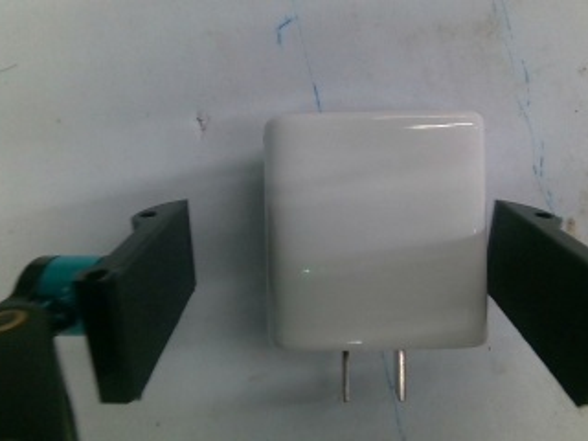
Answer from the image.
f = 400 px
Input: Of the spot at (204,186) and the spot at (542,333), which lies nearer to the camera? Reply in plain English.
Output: Out of the spot at (204,186) and the spot at (542,333), closest to the camera is the spot at (542,333).
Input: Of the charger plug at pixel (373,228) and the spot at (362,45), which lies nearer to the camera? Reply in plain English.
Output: Out of the charger plug at pixel (373,228) and the spot at (362,45), closest to the camera is the charger plug at pixel (373,228).
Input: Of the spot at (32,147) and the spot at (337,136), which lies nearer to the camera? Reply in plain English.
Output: Out of the spot at (32,147) and the spot at (337,136), closest to the camera is the spot at (337,136).
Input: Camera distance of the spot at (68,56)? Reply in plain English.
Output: The distance between the lens and the spot at (68,56) is 4.3 in.
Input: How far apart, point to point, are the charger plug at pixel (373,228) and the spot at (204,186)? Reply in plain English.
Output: Measured point to point, the charger plug at pixel (373,228) and the spot at (204,186) are 2.0 in apart.
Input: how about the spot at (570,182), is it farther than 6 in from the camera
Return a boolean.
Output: false
